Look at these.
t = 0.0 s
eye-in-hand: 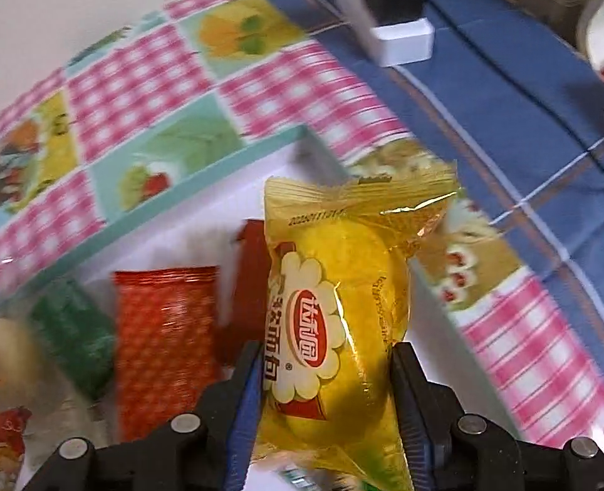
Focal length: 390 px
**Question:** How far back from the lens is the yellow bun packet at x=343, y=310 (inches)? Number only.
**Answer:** 3.8

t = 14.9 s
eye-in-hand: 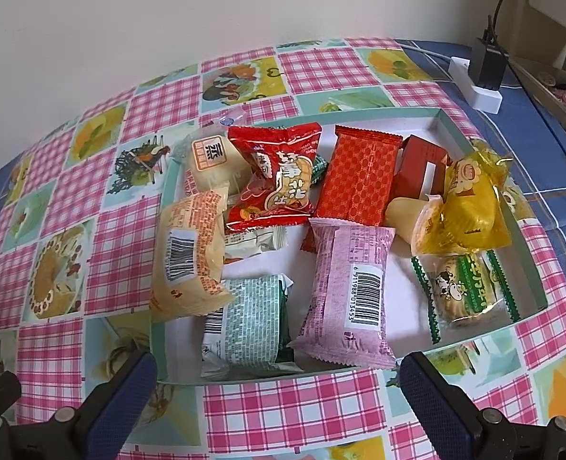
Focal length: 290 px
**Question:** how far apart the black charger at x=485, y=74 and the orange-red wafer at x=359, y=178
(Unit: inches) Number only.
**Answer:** 10.8

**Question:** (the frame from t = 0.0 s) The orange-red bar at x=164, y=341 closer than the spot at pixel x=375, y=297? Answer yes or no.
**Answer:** no

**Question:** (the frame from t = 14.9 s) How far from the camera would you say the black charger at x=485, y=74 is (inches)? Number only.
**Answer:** 11.1

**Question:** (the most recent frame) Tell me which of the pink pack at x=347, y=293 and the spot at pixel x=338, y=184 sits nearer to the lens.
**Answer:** pink pack at x=347, y=293

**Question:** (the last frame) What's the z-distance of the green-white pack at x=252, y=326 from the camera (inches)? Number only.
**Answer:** 7.0

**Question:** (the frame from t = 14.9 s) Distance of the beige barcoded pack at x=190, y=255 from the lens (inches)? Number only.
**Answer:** 6.9

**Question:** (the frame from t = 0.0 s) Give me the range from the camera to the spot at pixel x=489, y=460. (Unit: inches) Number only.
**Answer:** 2.4

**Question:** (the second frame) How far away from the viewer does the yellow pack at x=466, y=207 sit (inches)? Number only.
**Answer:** 6.9

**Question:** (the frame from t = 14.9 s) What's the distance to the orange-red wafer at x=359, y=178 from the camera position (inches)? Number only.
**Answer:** 9.2

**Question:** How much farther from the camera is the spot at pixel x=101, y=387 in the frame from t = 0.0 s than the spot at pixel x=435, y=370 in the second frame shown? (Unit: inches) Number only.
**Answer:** 4.0

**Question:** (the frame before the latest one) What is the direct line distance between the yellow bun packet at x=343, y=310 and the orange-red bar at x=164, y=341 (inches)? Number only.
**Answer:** 4.9

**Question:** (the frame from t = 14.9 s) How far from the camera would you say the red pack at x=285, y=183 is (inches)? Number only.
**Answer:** 7.4

